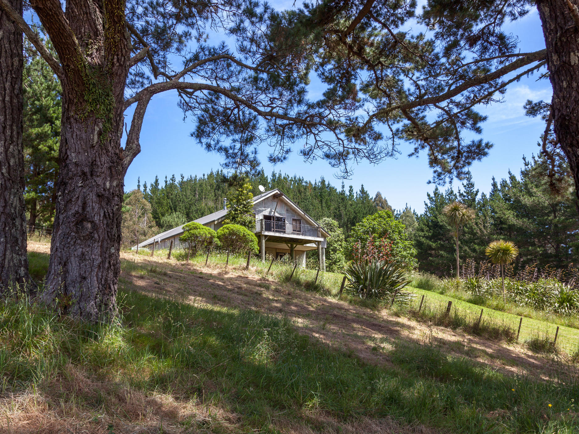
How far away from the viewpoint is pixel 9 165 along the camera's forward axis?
3577 millimetres

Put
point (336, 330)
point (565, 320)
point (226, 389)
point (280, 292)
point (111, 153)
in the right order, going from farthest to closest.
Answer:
point (565, 320), point (280, 292), point (336, 330), point (111, 153), point (226, 389)

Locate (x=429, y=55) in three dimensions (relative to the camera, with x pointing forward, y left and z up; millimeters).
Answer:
(6532, -2710, 3122)

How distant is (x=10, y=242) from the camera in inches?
138

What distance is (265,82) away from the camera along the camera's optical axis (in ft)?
21.1

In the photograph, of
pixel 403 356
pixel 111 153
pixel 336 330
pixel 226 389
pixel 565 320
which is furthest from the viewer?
pixel 565 320

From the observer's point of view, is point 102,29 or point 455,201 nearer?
point 102,29

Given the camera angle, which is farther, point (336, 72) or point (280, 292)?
point (280, 292)

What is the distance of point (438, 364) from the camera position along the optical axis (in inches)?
175

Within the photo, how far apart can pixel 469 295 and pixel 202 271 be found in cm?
1228

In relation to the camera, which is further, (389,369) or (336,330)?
(336,330)

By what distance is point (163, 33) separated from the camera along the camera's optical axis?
652 centimetres

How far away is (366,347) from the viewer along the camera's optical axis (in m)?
5.25

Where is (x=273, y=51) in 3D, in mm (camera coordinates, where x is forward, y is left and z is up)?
(6298, 299, 3116)

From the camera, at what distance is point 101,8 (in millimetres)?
3615

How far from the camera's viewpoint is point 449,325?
8.83m

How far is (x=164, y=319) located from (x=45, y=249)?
799cm

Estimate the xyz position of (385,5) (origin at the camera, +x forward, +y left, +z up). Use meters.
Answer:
(6.18, -1.76, 3.88)

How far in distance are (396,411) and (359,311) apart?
20.8 feet

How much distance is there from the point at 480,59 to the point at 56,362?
24.0 ft

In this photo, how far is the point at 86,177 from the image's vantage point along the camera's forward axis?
334 cm

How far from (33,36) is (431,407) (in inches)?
195

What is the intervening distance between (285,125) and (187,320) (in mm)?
4341
